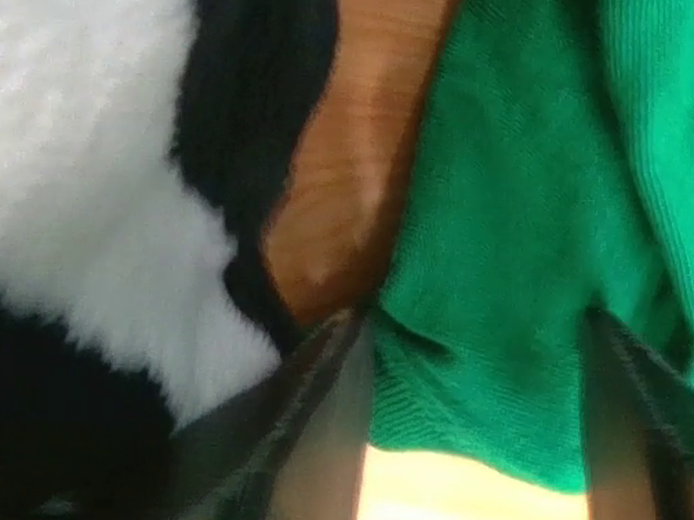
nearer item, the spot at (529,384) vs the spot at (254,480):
spot at (254,480)
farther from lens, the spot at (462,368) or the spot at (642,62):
spot at (462,368)
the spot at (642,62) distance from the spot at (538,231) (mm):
32
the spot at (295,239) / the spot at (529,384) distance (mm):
47
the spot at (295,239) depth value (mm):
154
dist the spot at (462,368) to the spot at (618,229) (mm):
37
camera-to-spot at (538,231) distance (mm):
142
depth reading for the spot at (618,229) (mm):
138
